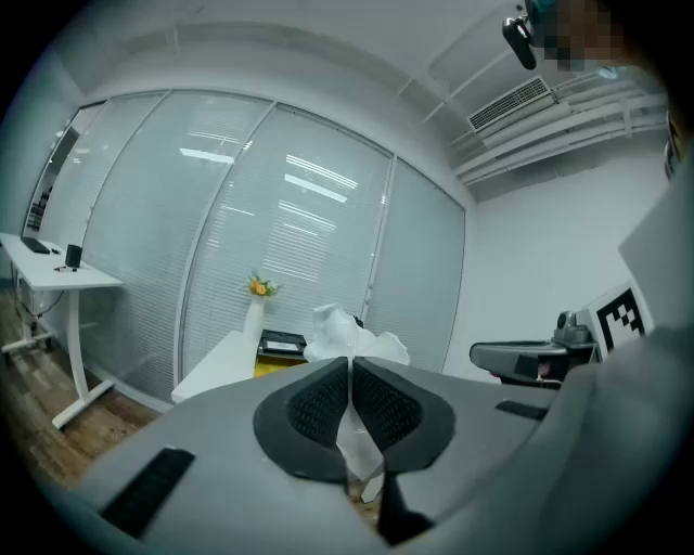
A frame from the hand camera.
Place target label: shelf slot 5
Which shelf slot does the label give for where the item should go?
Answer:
The label says it should go in shelf slot 5.
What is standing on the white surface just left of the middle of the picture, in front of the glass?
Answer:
A white vase of flowers
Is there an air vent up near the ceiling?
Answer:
Yes, there is a slatted vent near the ceiling.
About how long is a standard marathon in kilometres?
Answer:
About 42 kilometres
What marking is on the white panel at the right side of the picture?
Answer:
It has a black and white square pattern, like a printed marker code.
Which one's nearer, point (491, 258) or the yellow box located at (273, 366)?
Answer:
Comparing point (491, 258) and the yellow box located at (273, 366), the smaller distance from the camera belongs to the yellow box located at (273, 366).
